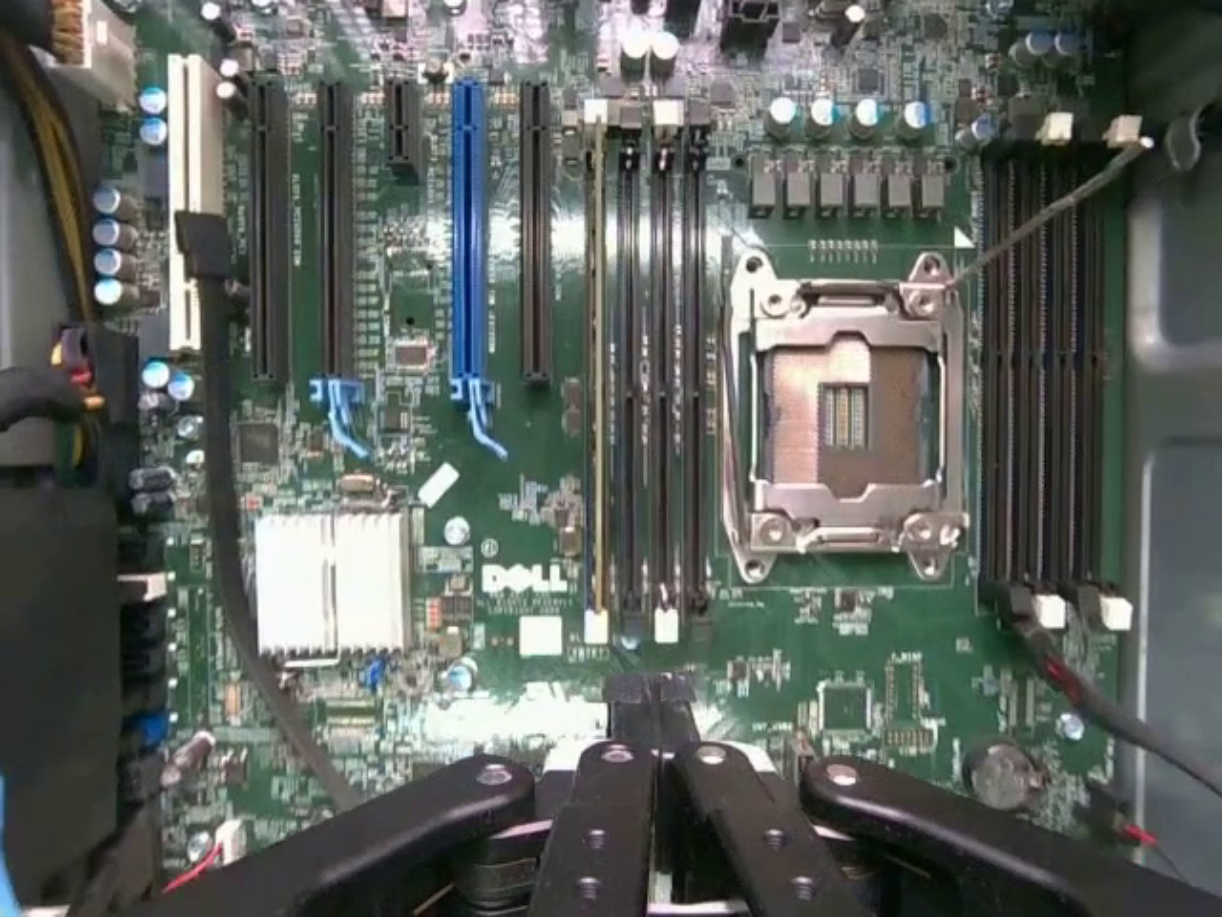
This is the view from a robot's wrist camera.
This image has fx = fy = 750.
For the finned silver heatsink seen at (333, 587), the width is 4.6 cm.
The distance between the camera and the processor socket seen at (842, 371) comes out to 23.4 cm.
